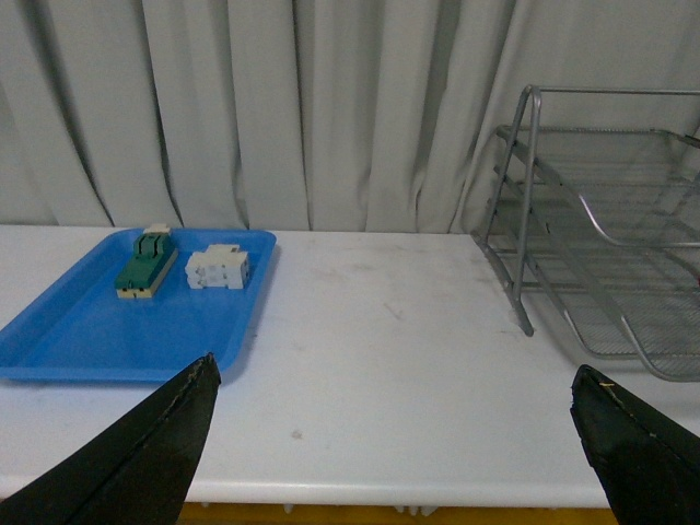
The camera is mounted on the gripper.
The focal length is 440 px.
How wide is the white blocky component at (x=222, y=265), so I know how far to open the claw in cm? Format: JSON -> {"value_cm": 8.2}
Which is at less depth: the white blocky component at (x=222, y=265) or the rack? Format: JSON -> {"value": "rack"}
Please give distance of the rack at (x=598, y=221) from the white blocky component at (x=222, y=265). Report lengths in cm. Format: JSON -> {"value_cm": 44.0}
